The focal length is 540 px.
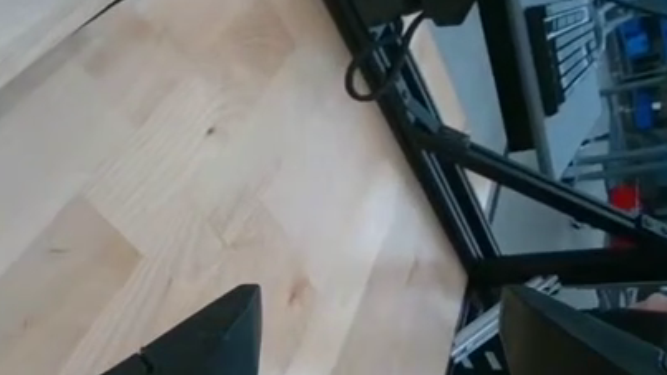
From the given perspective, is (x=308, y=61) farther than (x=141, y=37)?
Yes

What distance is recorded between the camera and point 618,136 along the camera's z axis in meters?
4.06

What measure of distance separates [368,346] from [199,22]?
28.8 centimetres

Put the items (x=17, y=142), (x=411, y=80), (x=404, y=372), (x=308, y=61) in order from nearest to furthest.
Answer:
(x=17, y=142) → (x=308, y=61) → (x=404, y=372) → (x=411, y=80)

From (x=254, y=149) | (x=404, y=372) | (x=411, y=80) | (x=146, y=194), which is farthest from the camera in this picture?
(x=411, y=80)

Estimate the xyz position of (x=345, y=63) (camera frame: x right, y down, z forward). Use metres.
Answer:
(0.010, -0.109, 0.481)

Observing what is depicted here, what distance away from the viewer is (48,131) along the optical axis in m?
0.25

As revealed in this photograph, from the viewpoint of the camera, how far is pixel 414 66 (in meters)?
0.56

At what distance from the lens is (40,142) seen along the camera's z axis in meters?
0.25

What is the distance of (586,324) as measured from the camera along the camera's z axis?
8.4 cm

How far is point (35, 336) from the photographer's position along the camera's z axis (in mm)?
234

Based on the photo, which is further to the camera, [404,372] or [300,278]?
[404,372]

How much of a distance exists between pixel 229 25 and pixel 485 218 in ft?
1.38

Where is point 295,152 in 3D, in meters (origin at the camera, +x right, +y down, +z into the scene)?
(-0.028, -0.026, 0.406)

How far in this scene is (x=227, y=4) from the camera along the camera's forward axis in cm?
36.8

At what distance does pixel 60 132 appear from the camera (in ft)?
0.85

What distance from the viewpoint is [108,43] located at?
28.8 cm

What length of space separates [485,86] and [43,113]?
636mm

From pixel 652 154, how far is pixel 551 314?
4473 millimetres

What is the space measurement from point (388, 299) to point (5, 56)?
0.37 m

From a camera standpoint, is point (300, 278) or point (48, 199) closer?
point (48, 199)

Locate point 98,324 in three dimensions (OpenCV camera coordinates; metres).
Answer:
(-0.115, 0.067, 0.259)

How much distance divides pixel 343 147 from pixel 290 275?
130 millimetres
